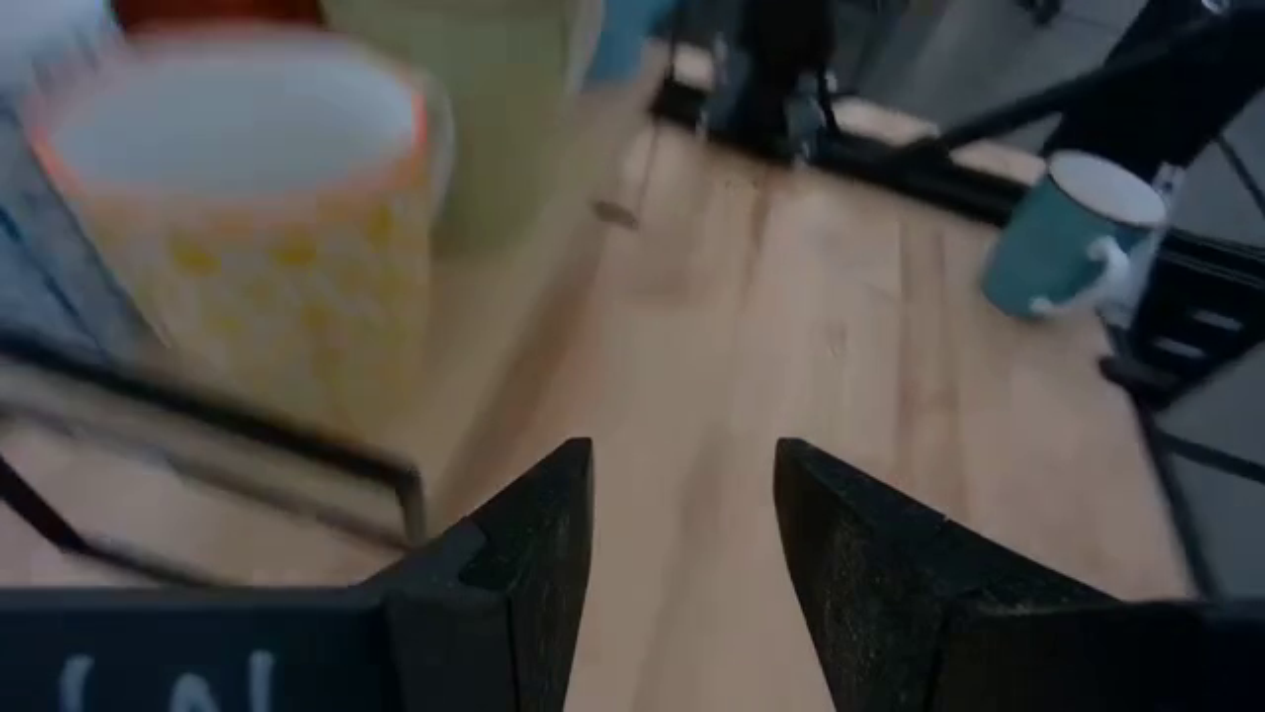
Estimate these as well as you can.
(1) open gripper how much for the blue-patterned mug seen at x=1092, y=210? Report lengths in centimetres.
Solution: 10.2
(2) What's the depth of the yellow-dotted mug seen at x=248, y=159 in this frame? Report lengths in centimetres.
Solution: 19.0
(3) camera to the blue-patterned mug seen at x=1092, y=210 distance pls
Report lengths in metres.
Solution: 0.485
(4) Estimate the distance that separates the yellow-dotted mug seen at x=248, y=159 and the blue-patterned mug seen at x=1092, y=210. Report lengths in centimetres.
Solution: 55.4
